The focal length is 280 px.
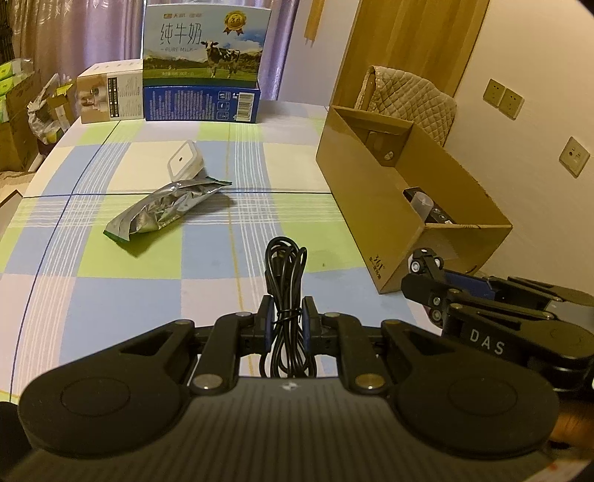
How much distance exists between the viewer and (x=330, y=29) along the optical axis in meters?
0.816

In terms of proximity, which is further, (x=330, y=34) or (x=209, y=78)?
(x=330, y=34)

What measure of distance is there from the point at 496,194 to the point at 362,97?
1.881 ft

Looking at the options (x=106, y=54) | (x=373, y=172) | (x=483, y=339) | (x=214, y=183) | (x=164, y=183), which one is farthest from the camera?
(x=106, y=54)

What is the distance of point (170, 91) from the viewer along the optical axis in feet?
1.788

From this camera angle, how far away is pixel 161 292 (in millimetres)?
305

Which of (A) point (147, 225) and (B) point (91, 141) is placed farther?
(B) point (91, 141)

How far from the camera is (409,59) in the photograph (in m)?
0.754

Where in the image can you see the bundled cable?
(286, 282)

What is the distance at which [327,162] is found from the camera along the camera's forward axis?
20.56 inches

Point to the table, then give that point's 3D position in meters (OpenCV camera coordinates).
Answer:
(111, 297), at (-0.216, 0.076, 0.282)

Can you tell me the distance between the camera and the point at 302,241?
41.3 centimetres

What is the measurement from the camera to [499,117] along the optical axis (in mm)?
691

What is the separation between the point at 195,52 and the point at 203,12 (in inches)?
3.95

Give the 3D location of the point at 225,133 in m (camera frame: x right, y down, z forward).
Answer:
(-0.146, -0.235, 0.597)

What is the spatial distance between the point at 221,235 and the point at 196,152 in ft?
0.487

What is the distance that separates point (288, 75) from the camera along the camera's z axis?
4.395 feet

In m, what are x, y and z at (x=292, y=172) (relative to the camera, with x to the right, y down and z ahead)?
(0.007, -0.124, 0.538)

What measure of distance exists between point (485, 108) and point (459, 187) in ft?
2.028
